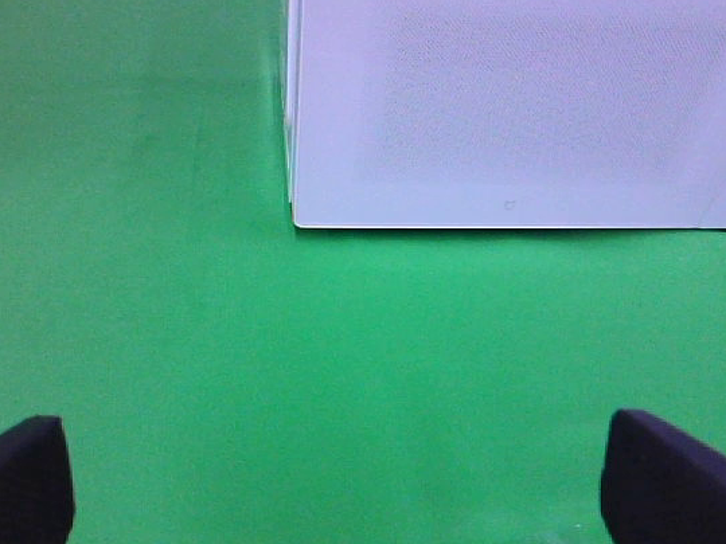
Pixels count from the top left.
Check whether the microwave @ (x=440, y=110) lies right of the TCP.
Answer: yes
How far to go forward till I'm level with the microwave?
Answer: 0.387m
